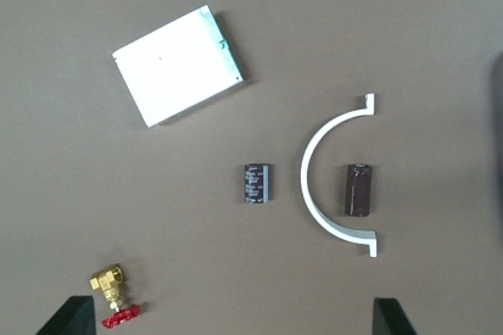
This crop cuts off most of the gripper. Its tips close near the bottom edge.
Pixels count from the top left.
Is the curved white bracket to the gripper's left or to its right?
=> right
How much lateral travel brings the tool tip in line with the electrolytic capacitor at (358, 173)?
=> right: 12.4cm
